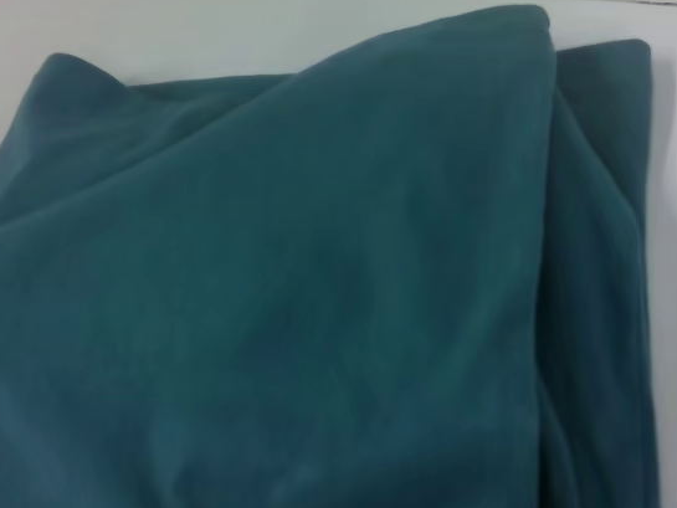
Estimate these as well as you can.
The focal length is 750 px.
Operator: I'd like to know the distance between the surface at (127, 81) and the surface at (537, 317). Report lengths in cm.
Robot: 24.0
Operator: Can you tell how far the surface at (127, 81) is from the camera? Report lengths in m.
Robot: 0.377
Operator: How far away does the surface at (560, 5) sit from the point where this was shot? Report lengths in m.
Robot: 0.320
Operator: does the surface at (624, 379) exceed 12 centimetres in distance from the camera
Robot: yes
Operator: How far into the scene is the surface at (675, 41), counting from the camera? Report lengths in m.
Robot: 0.293
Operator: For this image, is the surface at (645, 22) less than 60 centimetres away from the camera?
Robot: yes
